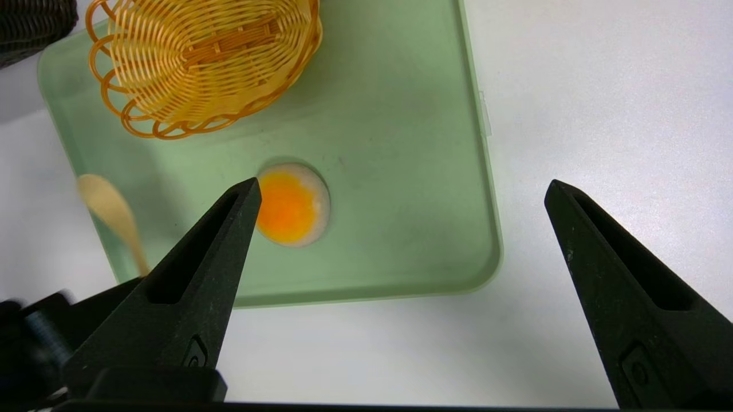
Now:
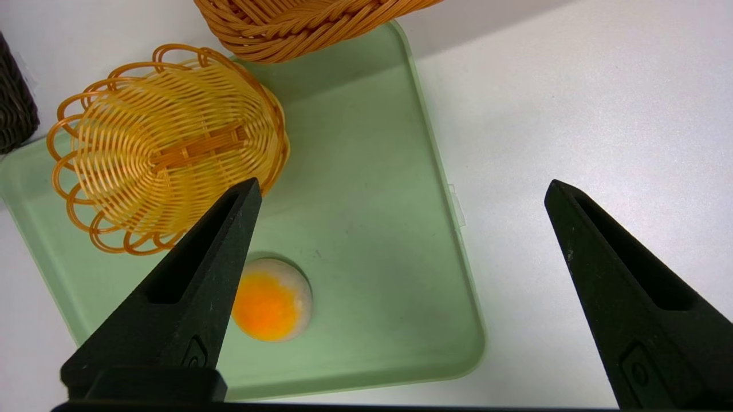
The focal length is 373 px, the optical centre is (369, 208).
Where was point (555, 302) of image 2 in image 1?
hidden
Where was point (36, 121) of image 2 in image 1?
[75, 16]
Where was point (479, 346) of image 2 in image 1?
[492, 264]
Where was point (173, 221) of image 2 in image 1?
[201, 112]
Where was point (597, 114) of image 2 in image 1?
[644, 18]
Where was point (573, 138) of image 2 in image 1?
[614, 44]
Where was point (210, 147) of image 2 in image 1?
[242, 42]
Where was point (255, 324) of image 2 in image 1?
[272, 222]
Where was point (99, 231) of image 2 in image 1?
[130, 118]
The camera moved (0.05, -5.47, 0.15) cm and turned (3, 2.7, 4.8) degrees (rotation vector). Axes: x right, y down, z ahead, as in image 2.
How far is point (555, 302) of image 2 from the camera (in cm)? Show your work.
Same point in image 1: hidden, so can't triangulate
Depth ≈ 25.9 cm
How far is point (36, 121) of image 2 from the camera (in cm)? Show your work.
Same point in image 1: (75, 16)
Lens distortion: small
Without the rotation = (75, 16) rotated by (-3, -2.7, -4.8) degrees = (38, 59)
Parallax in y = 59 - 121 = -62 px
Pixels from centre = 59 - 208 = -149 px
Depth = (focal length · move down - pixels from centre · move ahead) / parallax = (373 · (-5.47) - (-149) · 0.15) / (-62) = (-2040.31 - (-22.35)) / (-62) = -2017.96 / (-62) = 32.5 cm
